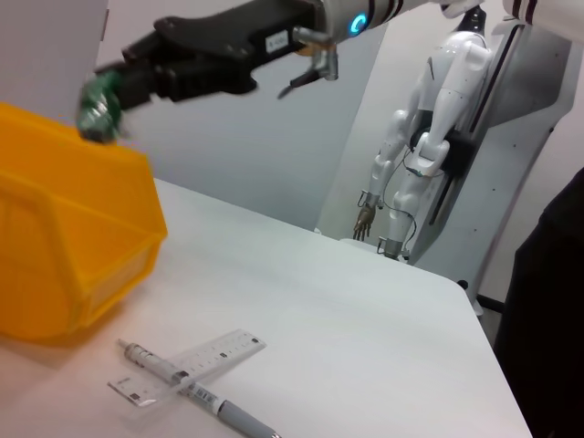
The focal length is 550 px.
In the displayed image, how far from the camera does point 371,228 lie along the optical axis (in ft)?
8.480

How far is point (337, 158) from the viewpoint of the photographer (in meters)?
0.902

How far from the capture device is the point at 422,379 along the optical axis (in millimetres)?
517

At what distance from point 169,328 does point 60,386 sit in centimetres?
11.3

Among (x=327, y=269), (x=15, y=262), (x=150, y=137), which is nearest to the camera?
(x=15, y=262)

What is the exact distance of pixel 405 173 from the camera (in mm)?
1842

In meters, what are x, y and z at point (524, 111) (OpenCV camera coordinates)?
(0.769, -0.352, 1.807)

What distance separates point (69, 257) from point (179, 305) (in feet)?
0.538

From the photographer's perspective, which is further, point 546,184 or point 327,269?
point 546,184

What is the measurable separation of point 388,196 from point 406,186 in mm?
631

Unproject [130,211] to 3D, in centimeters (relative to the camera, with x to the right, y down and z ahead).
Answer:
(-13.2, -0.8, 47.6)

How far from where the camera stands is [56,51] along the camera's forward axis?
0.685 m

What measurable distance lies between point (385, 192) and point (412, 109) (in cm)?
45.5

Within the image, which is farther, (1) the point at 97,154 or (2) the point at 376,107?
(2) the point at 376,107

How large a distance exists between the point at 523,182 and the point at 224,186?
1363 millimetres

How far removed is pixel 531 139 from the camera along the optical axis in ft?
6.045

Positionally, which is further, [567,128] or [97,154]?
[567,128]

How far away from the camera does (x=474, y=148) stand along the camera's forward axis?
1865 mm

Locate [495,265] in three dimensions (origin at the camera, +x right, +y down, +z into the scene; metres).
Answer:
(1.002, 0.216, 2.675)

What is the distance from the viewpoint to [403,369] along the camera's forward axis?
1.716 feet

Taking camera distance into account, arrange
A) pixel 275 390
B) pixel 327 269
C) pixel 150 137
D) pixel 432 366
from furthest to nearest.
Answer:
pixel 150 137
pixel 327 269
pixel 432 366
pixel 275 390

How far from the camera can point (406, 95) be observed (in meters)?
2.409

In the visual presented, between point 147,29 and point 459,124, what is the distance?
1.330 metres
